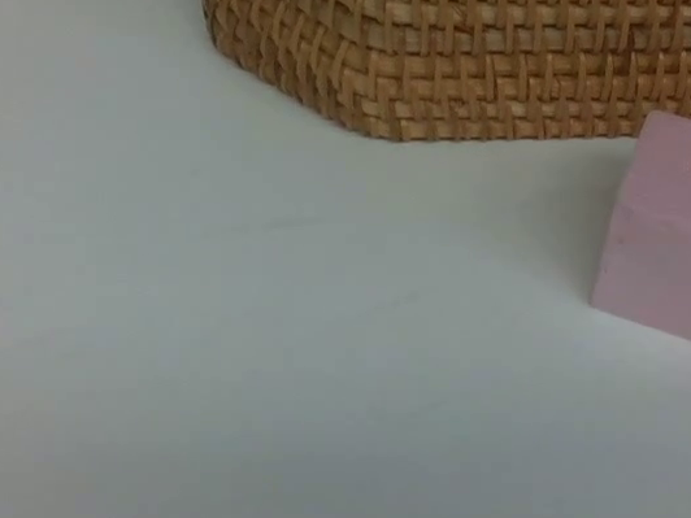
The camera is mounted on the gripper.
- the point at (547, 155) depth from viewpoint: 30.2 centimetres
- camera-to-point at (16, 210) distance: 28.3 centimetres
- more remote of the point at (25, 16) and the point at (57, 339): the point at (25, 16)
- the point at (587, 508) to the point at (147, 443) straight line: 8.9 centimetres
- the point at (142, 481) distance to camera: 23.4 centimetres
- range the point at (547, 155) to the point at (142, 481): 13.4 centimetres
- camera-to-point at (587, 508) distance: 23.1 centimetres
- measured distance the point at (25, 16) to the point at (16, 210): 7.6 centimetres
